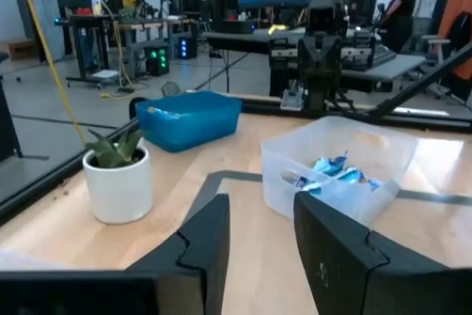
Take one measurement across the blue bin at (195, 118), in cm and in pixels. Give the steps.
Physical span ≈ 19.5 cm
Opposite edges: (142, 130), (239, 112)
Span in the image = √((239 - 142)² + (130 - 112)²) = 99 px
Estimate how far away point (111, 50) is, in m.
4.412
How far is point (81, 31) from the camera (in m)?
4.020
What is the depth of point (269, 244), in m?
0.342
